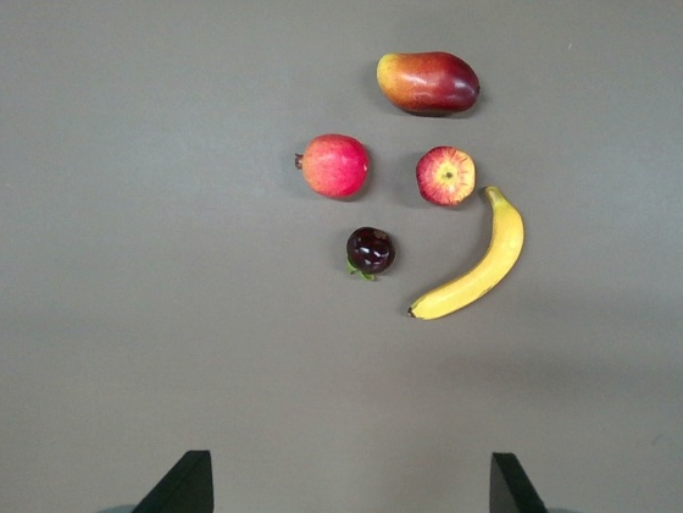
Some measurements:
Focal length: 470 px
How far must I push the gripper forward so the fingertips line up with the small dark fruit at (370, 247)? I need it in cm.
42 cm ahead.

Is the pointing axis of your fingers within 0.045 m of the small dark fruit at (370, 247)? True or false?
False.

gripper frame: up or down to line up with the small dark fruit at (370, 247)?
To aim directly at the small dark fruit at (370, 247), the end effector must shift, in its own frame, up.

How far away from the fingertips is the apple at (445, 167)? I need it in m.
0.44 m from the fingertips.

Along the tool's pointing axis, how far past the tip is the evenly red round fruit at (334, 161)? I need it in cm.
39 cm ahead.

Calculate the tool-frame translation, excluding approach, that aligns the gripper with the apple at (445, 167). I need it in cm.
In gripper coordinates, pointing the fingers straight at the apple at (445, 167) calls for a shift of 8 cm right and 18 cm up.

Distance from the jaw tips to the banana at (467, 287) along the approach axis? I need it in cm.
Something like 43 cm.

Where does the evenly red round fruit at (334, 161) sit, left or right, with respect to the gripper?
The evenly red round fruit at (334, 161)? left.

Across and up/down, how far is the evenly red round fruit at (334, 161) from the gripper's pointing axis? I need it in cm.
It's 4 cm left and 18 cm up in the gripper's frame.

